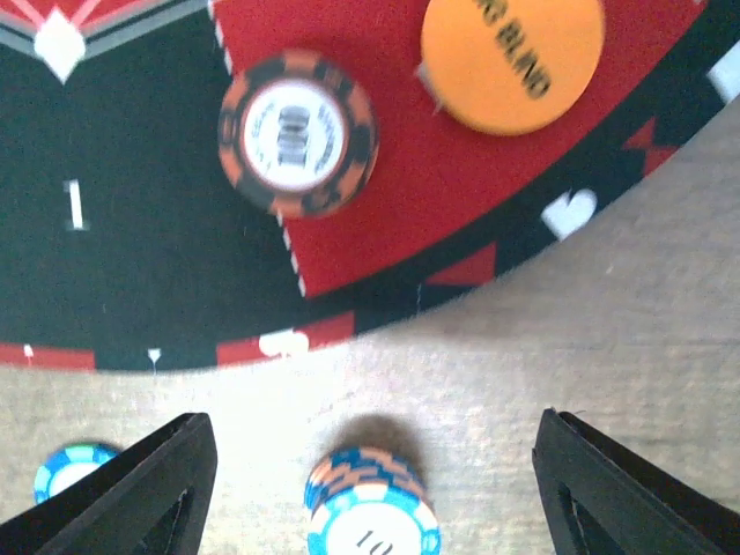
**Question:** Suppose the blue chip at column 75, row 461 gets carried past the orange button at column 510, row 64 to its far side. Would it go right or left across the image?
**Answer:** right

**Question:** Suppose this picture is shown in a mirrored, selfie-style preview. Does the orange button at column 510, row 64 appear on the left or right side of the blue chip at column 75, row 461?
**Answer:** left

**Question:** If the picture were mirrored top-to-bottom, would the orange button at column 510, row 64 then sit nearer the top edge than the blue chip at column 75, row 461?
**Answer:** no

